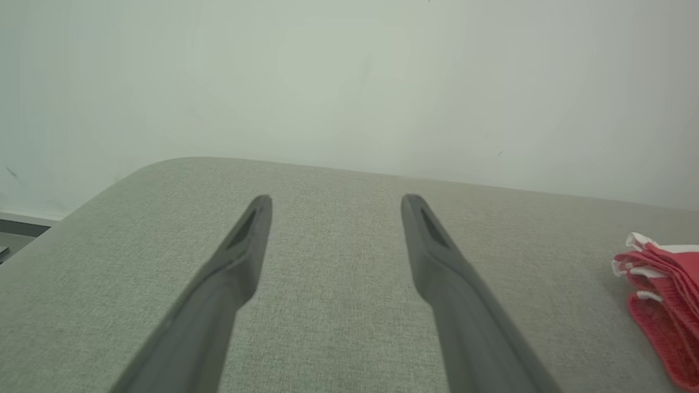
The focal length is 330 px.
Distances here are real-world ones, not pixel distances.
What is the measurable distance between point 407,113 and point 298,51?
0.741 feet

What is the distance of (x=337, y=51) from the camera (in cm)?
56.0

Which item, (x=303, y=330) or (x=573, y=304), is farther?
(x=573, y=304)

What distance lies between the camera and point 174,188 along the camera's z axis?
39.3cm

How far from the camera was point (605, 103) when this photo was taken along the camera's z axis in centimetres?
58.3

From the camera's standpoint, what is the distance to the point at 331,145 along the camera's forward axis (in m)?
0.635

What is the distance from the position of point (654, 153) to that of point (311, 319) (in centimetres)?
73.8

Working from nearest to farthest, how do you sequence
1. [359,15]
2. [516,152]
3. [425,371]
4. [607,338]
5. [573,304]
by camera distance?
[425,371] < [607,338] < [573,304] < [359,15] < [516,152]

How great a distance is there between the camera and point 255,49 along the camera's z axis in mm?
562

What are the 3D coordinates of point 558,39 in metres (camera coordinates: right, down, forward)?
(0.348, -0.262, 0.541)

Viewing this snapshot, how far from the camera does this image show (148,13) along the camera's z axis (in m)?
0.539

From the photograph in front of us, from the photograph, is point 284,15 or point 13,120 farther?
point 13,120

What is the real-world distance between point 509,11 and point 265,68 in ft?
1.374

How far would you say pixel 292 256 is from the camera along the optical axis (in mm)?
291

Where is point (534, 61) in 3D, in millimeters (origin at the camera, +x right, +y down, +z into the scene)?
(316, -230, 557)

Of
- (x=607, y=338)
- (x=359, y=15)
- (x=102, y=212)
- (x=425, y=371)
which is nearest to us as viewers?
(x=425, y=371)

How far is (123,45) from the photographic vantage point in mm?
564

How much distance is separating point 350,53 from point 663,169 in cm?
64.3

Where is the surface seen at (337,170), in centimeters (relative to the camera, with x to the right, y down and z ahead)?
(-1.7, -3.7, 46.3)

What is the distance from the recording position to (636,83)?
56.6 centimetres

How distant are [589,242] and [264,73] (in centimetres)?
54.5

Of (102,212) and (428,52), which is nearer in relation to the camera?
(102,212)

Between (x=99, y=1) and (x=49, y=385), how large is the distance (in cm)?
63.8
